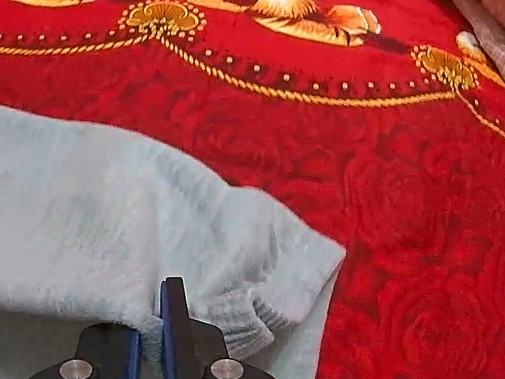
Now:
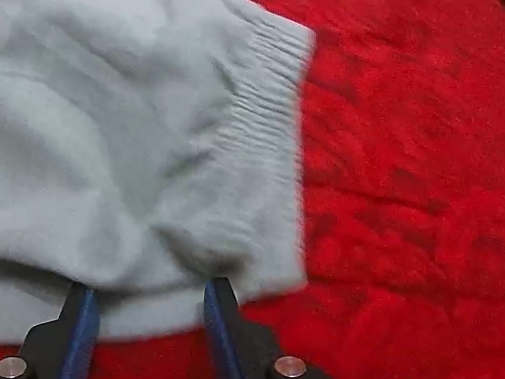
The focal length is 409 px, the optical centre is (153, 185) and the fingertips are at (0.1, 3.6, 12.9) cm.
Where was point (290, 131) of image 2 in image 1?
[310, 348]
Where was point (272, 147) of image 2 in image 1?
[290, 363]
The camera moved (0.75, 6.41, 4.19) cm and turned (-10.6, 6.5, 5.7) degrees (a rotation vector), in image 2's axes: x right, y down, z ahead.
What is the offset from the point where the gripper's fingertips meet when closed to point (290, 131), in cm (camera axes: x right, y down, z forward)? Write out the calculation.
Match in image 1: (310, 348)
Lens distortion: too large to triangulate
Estimated depth ≈ 15.8 cm
Right of the camera ≈ 5.5 cm
Down from the camera ≈ -2.2 cm
From the fingertips = (right, down, depth) − fingertips = (5.5, -2.2, 15.8) − (0.1, 3.6, 12.9) = (5.4, -5.8, 2.9) cm
Between the fingers? no
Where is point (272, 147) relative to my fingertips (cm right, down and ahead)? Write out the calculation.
Match in image 1: (290, 363)
Lens distortion: too large to triangulate
Estimated depth ≈ 15.2 cm
Right of the camera ≈ 4.6 cm
Down from the camera ≈ -1.5 cm
From the fingertips = (right, down, depth) − fingertips = (4.6, -1.5, 15.2) − (0.1, 3.6, 12.9) = (4.5, -5.1, 2.3) cm
Between the fingers? no
